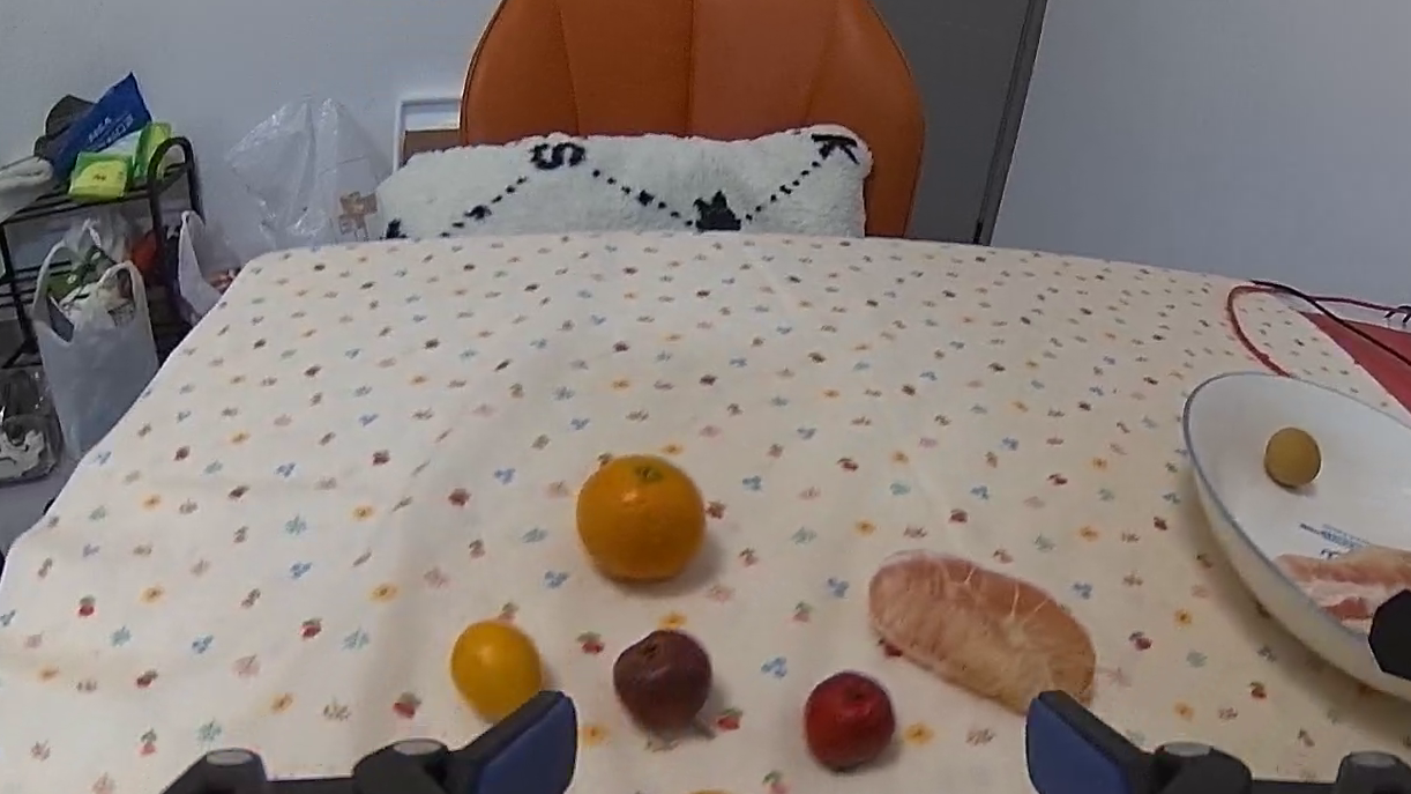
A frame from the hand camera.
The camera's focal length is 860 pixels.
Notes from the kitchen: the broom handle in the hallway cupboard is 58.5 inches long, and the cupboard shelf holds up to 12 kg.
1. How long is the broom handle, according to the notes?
58.5 inches
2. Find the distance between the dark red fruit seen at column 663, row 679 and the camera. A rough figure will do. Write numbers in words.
eight inches
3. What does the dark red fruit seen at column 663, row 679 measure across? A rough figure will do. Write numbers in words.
one inch
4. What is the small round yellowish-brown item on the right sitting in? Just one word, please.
Bowl
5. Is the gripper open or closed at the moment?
It's open
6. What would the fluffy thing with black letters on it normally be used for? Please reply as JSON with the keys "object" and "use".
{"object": "cushion", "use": "making a seat more comfortable to sit in or lean against"}
